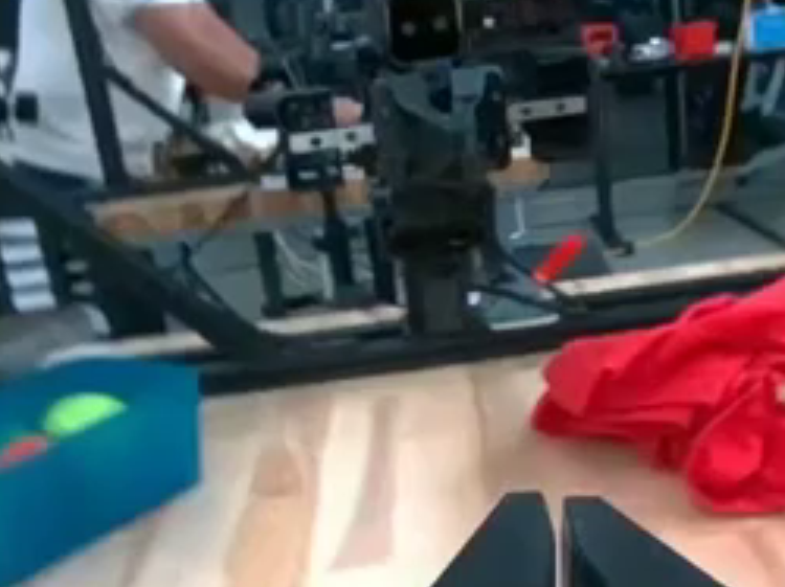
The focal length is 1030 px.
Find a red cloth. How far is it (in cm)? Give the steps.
Pixel: (664, 387)
Edges: (684, 313), (745, 511)
Span in pixels = √((745 − 684)² + (511 − 313)²) = 207 px
Physical span ≈ 10.9 cm
Depth = focal length × physical span ÷ span in pixels = 1030 × 10.9 ÷ 207 = 54.2 cm
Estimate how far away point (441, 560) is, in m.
0.495
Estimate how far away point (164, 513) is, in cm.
58.2
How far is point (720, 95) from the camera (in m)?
4.453
